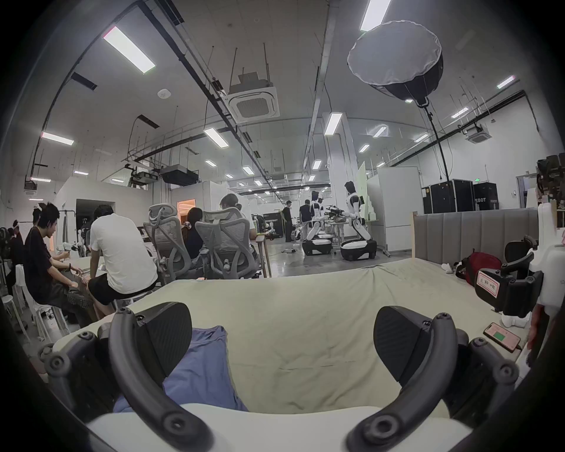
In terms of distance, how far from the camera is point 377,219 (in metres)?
3.349

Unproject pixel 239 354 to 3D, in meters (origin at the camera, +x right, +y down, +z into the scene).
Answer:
(-0.131, 0.390, 0.403)

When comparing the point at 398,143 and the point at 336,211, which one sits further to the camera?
the point at 398,143

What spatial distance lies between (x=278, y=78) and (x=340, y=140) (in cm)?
334.7

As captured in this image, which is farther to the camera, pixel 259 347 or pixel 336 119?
pixel 336 119

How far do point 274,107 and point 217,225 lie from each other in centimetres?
294.8

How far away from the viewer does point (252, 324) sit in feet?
1.900

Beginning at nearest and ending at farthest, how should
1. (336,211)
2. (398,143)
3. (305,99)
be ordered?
(336,211) → (305,99) → (398,143)

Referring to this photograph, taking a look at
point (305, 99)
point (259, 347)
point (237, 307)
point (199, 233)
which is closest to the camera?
point (259, 347)

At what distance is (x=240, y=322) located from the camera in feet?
1.960

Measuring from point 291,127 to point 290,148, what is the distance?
1420 millimetres

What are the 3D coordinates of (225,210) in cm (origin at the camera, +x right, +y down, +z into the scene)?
(-47.8, -13.0, 134.5)

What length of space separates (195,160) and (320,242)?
22.237 ft

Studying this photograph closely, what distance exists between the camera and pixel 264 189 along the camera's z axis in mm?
8193

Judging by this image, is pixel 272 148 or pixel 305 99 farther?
pixel 272 148

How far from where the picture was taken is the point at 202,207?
6799 mm

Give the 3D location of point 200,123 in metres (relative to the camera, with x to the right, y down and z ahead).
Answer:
(-3.098, -3.905, 5.068)

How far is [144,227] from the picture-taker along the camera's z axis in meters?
1.354

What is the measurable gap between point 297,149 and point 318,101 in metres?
3.994

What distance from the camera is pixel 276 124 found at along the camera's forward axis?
616.3 centimetres

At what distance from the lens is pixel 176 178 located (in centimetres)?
598.0

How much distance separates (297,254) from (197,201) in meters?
5.225

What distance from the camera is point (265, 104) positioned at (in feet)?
9.075
